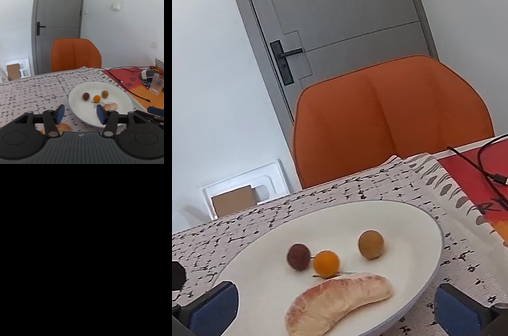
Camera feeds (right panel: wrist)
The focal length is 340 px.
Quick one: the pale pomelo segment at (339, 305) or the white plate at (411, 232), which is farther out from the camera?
white plate
